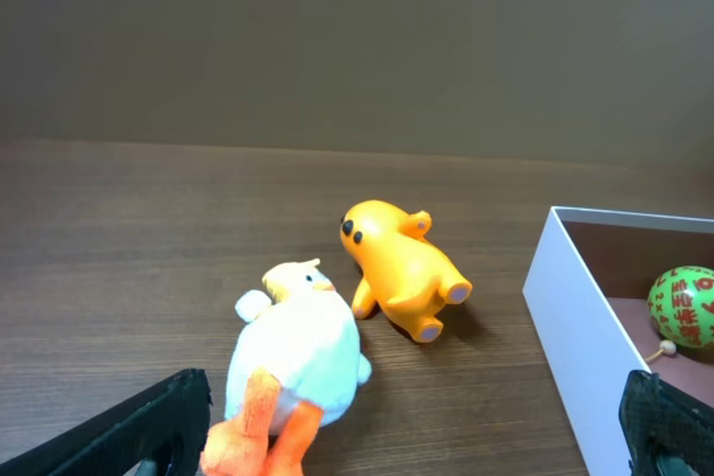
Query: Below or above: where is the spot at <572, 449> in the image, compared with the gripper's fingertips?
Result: below
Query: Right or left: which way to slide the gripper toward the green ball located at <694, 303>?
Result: right
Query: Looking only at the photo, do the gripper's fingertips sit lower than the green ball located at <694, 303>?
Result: yes
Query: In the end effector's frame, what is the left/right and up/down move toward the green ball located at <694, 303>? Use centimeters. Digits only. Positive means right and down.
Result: (21.1, 11.4)
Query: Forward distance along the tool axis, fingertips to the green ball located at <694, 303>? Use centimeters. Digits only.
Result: 19.8
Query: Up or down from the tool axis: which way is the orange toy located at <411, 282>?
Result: down
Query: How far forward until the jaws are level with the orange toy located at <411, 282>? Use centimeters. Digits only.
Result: 19.1
